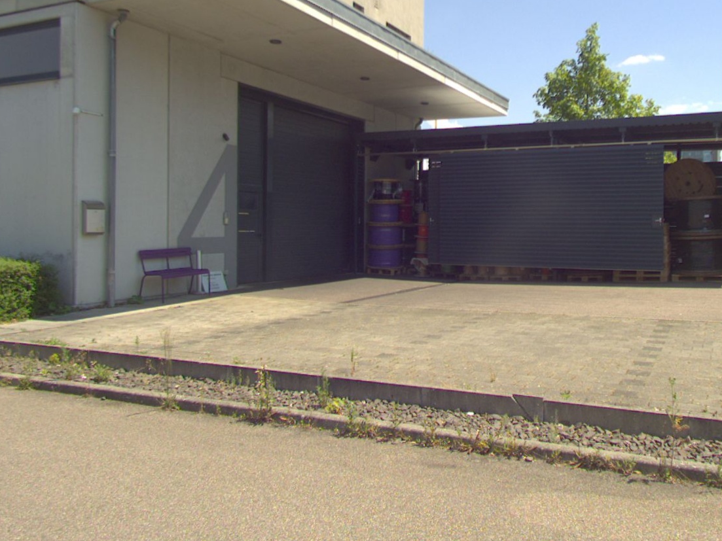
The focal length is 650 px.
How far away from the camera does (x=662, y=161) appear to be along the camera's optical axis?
43.9 feet

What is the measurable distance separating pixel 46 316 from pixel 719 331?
938 centimetres

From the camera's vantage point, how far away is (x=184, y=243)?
12.5 m

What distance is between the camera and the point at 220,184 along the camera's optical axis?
13.3m

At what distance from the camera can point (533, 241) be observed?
14989mm

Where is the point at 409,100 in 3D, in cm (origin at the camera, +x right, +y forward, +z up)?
(130, 1721, 443)

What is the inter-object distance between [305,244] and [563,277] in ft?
21.2

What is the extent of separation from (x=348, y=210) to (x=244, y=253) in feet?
14.2

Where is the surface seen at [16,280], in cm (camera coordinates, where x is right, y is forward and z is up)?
(-483, 990, -11)

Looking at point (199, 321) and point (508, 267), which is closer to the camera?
point (199, 321)

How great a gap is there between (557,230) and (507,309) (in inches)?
202

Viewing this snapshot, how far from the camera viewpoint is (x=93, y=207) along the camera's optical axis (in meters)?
10.8

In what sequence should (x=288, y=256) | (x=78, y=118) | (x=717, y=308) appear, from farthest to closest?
(x=288, y=256) → (x=78, y=118) → (x=717, y=308)

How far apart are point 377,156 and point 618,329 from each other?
33.4 ft

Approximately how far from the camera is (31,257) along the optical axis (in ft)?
35.8

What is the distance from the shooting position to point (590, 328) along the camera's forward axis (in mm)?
8180

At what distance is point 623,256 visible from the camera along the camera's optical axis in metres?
13.9

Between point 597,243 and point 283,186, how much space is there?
7381mm

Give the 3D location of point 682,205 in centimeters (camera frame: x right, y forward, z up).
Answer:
(713, 1375, 138)

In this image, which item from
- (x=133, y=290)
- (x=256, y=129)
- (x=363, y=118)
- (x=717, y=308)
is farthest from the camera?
(x=363, y=118)

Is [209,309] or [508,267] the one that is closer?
[209,309]

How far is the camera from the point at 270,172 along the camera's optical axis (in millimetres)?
15012
